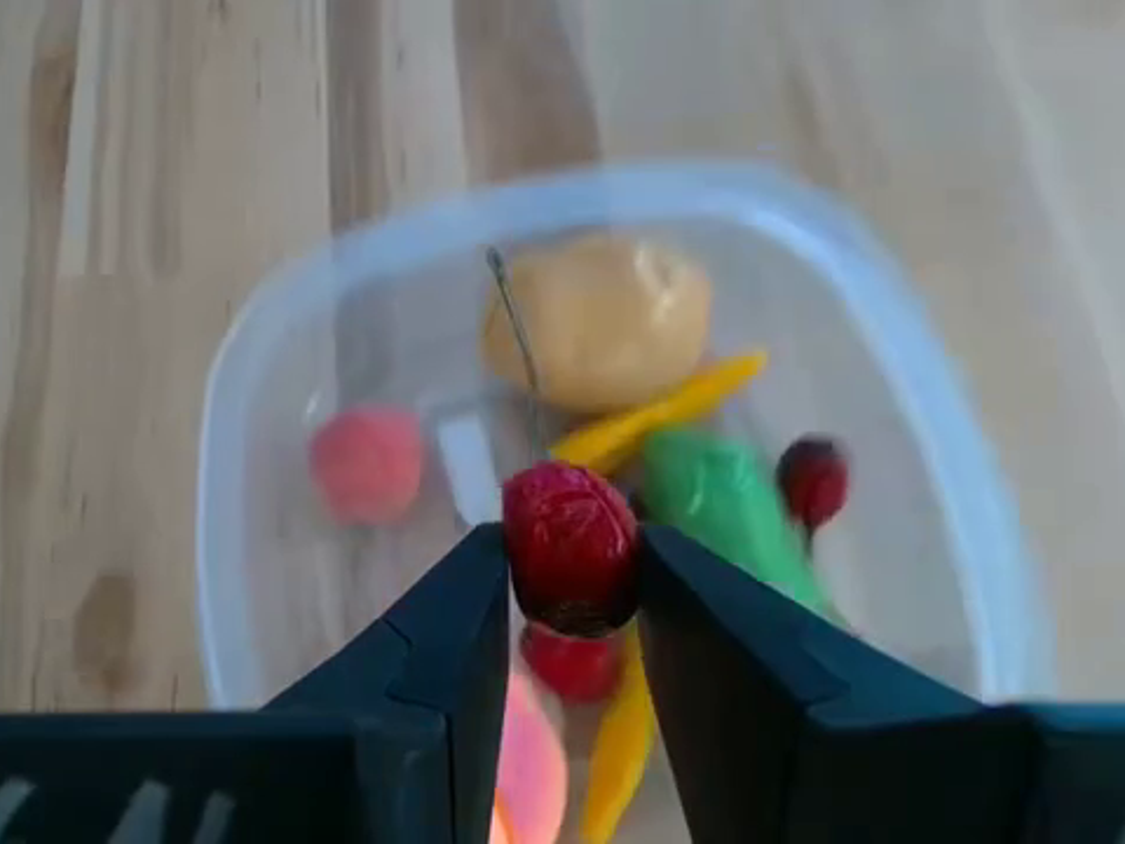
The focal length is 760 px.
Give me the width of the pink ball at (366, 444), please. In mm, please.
31 millimetres

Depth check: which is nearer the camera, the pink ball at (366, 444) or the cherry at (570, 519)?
The cherry is the nearer one.

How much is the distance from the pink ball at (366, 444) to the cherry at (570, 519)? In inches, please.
4.6 inches or so.

